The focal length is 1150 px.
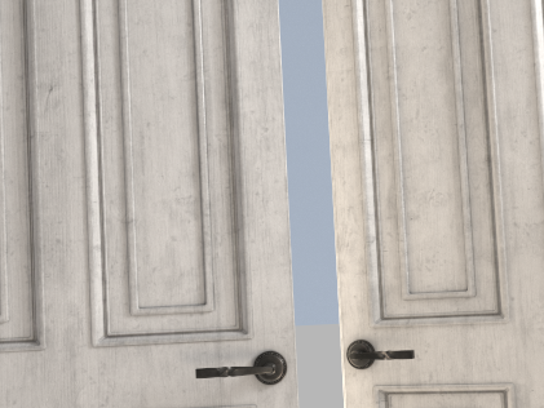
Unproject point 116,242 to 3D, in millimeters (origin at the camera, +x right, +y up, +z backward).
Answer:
(-372, -91, -2771)

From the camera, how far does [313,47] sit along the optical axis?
42.9 metres

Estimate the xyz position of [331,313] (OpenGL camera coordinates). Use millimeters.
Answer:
(2298, -4209, -44178)

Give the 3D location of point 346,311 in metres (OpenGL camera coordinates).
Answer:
(0.20, -0.29, -3.11)

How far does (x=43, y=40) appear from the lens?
280cm

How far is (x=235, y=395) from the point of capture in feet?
8.91

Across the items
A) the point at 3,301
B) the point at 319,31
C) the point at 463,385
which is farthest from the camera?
the point at 319,31

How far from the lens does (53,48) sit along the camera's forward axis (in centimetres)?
279

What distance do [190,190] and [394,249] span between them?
630mm

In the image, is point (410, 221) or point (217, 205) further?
point (410, 221)

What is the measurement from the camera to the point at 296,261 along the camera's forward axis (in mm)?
44184

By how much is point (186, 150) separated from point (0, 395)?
2.39 feet

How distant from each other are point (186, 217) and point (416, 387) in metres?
0.78

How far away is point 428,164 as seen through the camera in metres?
3.06

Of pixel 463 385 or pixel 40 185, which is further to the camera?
pixel 463 385

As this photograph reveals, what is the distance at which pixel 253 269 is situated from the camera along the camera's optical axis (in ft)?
8.98

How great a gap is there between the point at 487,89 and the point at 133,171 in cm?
95

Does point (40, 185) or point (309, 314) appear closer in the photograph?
point (40, 185)

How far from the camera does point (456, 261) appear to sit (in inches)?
119

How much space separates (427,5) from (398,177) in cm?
47

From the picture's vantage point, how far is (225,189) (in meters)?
2.77

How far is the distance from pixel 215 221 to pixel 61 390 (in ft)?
1.77

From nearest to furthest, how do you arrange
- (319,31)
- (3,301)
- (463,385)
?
1. (3,301)
2. (463,385)
3. (319,31)
